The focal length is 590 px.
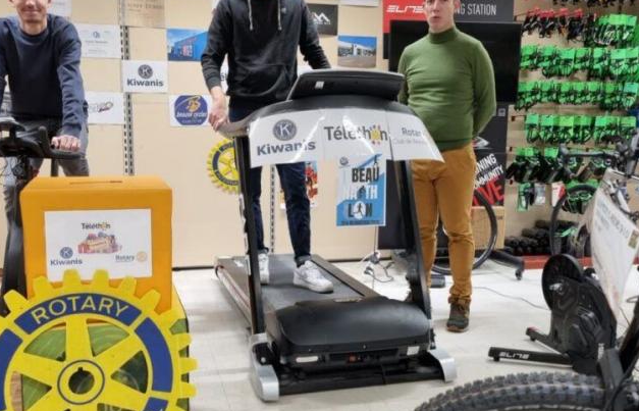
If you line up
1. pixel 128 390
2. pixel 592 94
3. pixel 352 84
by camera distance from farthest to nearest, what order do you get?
pixel 592 94 > pixel 352 84 > pixel 128 390

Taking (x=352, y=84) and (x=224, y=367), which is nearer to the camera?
(x=352, y=84)

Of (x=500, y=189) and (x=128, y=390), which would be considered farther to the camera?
(x=500, y=189)

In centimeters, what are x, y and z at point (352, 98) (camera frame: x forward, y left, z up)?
(224, -12, 40)

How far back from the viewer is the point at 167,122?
14.1 feet

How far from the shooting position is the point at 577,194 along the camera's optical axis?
4.68 metres

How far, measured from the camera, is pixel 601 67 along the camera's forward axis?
4.80 m

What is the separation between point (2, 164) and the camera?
4.04 meters

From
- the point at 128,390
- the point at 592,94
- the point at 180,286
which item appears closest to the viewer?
the point at 128,390

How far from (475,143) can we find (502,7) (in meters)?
1.07

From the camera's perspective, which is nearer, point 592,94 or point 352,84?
point 352,84

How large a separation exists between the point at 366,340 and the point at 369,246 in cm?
247

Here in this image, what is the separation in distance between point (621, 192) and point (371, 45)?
3.23m

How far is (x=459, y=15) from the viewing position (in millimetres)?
4437

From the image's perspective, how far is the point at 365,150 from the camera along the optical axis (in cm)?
210

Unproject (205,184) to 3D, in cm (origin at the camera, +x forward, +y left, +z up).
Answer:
(444, 86, 16)

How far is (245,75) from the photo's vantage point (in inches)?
117

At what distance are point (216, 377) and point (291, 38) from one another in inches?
67.4

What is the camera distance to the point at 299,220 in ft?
10.1

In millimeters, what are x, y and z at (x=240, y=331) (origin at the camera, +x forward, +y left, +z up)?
(3118, 420, -668)

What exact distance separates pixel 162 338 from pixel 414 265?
139 cm

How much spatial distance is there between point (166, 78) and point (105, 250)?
2882mm

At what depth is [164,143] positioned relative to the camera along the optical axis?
433cm
